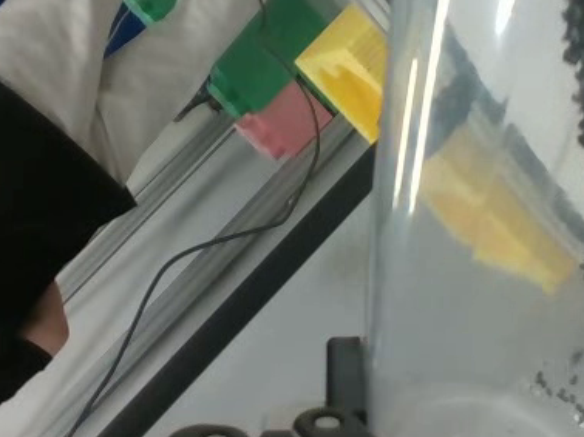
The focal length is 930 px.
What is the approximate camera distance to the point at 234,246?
2.265 m

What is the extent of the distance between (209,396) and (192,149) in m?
1.887

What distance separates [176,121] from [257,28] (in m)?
1.715

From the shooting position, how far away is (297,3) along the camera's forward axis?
2317 mm

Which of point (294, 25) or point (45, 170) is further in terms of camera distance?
point (294, 25)

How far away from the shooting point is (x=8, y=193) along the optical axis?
171.8cm

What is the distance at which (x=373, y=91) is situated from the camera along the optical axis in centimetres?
87.0

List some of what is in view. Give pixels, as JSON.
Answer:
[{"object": "clear plastic jar", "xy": [499, 195]}]

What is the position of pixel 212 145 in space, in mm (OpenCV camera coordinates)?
(-285, -261, 3366)

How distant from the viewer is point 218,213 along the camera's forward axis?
2.690m

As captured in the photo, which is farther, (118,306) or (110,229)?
(110,229)

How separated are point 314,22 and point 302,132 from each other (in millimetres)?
277

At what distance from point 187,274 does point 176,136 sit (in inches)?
60.88

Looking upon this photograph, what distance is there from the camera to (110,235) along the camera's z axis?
3.245m

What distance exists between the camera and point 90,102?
6.085ft

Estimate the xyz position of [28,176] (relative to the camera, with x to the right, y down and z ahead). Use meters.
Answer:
(-0.478, -0.076, 1.739)

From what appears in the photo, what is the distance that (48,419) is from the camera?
2.357m

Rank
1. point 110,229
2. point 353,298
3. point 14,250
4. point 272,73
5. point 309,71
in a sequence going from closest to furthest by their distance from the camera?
point 309,71 < point 353,298 < point 14,250 < point 272,73 < point 110,229
